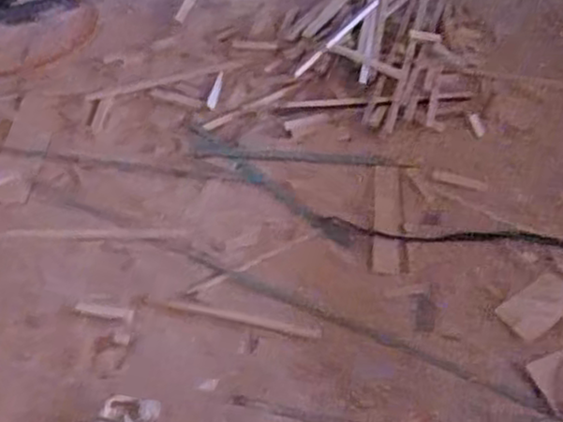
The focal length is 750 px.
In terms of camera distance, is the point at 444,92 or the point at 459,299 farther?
the point at 444,92

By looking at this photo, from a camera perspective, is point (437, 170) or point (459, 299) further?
point (437, 170)

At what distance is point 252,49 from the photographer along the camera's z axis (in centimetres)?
191.9

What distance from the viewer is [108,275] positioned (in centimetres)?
162.7

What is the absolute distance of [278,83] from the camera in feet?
6.11

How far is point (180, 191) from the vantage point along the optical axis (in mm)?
1732

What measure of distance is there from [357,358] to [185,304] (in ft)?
1.22

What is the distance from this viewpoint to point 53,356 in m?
1.52

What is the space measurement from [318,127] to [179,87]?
376 millimetres

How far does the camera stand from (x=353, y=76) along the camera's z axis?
6.065 ft

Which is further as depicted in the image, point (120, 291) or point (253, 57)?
point (253, 57)

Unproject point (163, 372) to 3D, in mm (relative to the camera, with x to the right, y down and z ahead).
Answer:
(-227, 313, 1472)

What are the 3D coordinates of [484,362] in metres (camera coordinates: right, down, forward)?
(0.389, 0.291, 1.417)

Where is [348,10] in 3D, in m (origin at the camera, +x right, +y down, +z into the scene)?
(0.169, -0.508, 1.902)

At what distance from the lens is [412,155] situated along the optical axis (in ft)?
5.67

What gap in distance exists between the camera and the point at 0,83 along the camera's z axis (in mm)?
1928

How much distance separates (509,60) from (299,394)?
1.02 metres

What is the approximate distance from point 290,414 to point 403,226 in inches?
18.97

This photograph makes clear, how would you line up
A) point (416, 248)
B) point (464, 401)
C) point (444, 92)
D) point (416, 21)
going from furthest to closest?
point (416, 21), point (444, 92), point (416, 248), point (464, 401)

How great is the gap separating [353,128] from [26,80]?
84.7cm

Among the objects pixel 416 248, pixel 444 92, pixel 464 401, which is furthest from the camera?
pixel 444 92

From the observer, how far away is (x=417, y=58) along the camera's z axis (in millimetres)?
1834

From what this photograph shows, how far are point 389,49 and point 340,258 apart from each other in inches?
23.15
